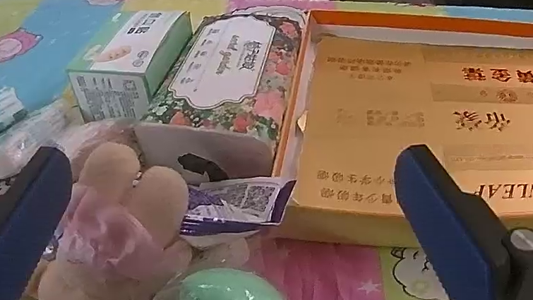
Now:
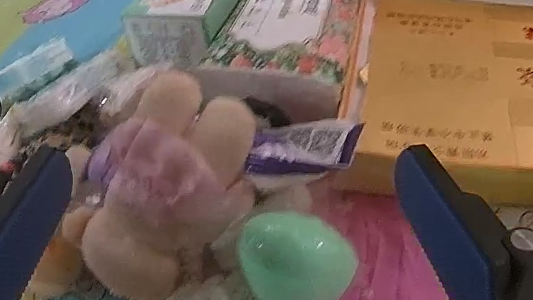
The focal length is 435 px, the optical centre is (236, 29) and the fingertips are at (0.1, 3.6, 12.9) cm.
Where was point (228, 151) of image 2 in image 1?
[164, 215]
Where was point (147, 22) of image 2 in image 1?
[91, 76]
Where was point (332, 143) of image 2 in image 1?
[265, 200]
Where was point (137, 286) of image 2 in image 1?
out of view
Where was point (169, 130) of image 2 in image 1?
[109, 199]
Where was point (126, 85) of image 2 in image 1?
[72, 140]
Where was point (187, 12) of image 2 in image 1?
[129, 68]
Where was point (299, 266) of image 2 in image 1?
out of view
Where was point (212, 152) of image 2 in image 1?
[150, 218]
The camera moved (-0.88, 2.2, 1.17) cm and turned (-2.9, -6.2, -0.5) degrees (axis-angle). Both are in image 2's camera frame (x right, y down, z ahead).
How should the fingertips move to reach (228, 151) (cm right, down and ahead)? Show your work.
Same point in image 1: (164, 215)
Lens distortion: too large to triangulate
Depth by eye ≈ 15.8 cm
Right of the camera ≈ -0.3 cm
Down from the camera ≈ 4.6 cm
From the fingertips = (right, down, depth) − fingertips = (-0.3, 4.6, 15.8) − (0.1, 3.6, 12.9) = (-0.4, 1.0, 2.9) cm
Would closing now pinch that exact spot? no
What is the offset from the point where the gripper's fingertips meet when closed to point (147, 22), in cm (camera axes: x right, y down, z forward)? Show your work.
Same point in image 1: (91, 76)
Lens distortion: too large to triangulate
Depth by eye ≈ 28.7 cm
Right of the camera = (x − centre x) × depth / focal length = (147 − 236) × 28.7 / 435 = -5.9 cm
Down from the camera = (y − centre y) × depth / focal length = (22 − 29) × 28.7 / 435 = -0.5 cm
From the fingertips = (right, down, depth) − fingertips = (-5.9, -0.5, 28.7) − (0.1, 3.6, 12.9) = (-6.0, -4.1, 15.8) cm
Would closing now pinch that exact spot? no
